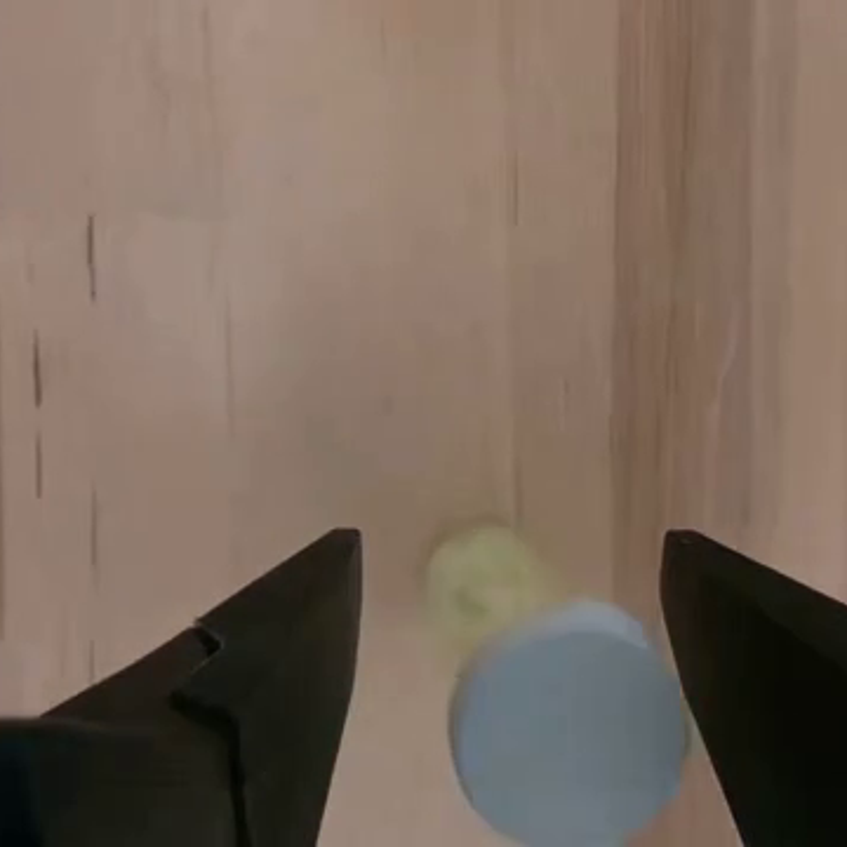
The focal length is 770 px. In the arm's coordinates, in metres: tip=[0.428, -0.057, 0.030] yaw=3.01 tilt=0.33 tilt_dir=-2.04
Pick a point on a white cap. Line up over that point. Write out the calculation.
White cap: pixel (565, 721)
Where the gripper would land: (528, 557)
Offset right in the image ≈ -0.002 m
Offset up in the image ≈ -0.010 m
Image right, in the arm's axes = (cos(yaw), sin(yaw)) = (cos(3.01), sin(3.01)) = (-0.991, 0.131)
Image up, in the arm's axes = (-sin(yaw), cos(yaw)) = (-0.131, -0.991)
Move = offset right · image right + offset up · image up = -0.002 · (-0.991, 0.131) + (-0.010) · (-0.131, -0.991) = (0.003, 0.010) m
New position = tip + move = (0.428, -0.057) + (0.003, 0.010) = (0.431, -0.047) m
Distance to move = √(0.003² + 0.010²) = 0.010 m
Lined up before the move (within 0.02 m)? 0.010 < 0.02, so yes
